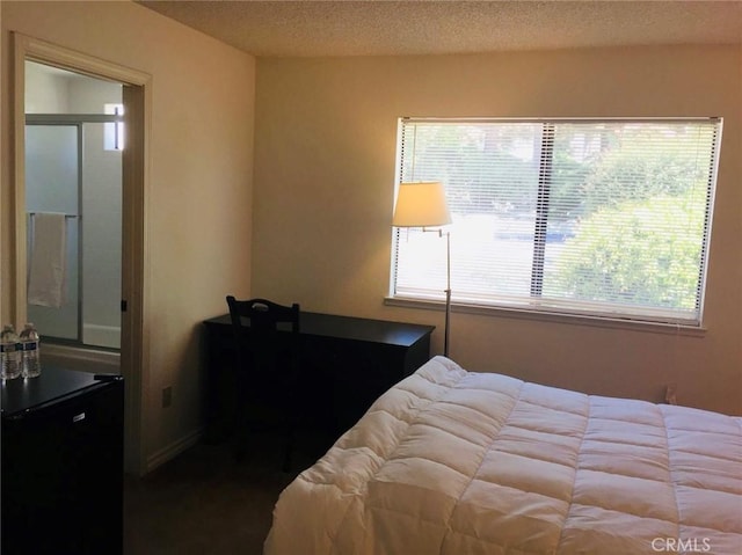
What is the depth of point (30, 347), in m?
2.06
